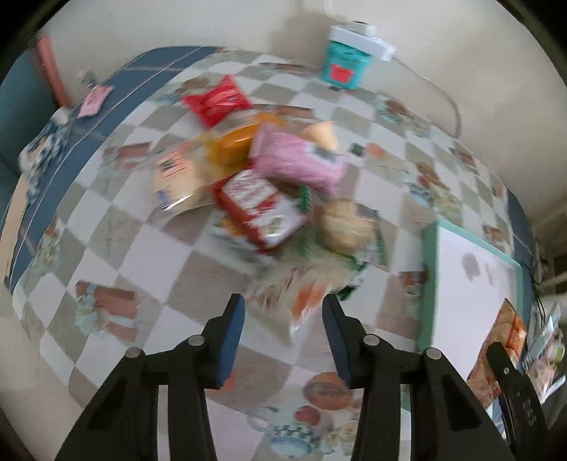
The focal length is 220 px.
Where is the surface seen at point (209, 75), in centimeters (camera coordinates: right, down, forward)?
(-13.8, -31.7, 30.2)

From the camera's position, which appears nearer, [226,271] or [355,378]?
[355,378]

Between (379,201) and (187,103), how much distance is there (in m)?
0.28

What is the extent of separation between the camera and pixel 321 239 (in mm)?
177

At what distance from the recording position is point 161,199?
164 millimetres

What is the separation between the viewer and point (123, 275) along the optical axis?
178mm

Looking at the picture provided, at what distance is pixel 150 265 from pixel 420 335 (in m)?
0.29

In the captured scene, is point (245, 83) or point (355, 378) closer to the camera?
point (355, 378)

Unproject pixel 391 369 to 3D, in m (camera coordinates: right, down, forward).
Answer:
(0.036, 0.042, 0.056)

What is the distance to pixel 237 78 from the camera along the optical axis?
11.90 inches

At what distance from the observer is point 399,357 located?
6.4 cm

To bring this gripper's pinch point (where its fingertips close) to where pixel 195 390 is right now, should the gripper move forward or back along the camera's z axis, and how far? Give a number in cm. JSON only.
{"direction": "back", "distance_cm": 8.2}

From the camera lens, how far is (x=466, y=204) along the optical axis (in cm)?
27.4

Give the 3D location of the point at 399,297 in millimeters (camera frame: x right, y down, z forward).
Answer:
(127, 59, 207)

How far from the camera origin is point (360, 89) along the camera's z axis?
340 mm

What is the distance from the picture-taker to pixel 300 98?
29.6 centimetres

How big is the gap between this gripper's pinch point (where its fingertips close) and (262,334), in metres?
0.07

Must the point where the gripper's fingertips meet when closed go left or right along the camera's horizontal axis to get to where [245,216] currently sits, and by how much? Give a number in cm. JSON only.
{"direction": "left", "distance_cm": 2.7}

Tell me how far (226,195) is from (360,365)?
0.483 ft

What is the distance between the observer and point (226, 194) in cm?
16.5

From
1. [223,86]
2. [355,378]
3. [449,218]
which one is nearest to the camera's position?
[355,378]

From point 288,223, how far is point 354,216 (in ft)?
0.20

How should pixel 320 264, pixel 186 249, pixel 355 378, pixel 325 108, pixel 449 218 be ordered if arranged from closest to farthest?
1. pixel 355 378
2. pixel 320 264
3. pixel 186 249
4. pixel 449 218
5. pixel 325 108

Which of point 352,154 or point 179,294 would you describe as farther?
point 352,154

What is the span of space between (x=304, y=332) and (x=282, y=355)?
0.096 feet

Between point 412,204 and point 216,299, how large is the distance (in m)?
0.26

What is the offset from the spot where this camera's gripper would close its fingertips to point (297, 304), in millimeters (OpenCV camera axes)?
(12, 12, 34)
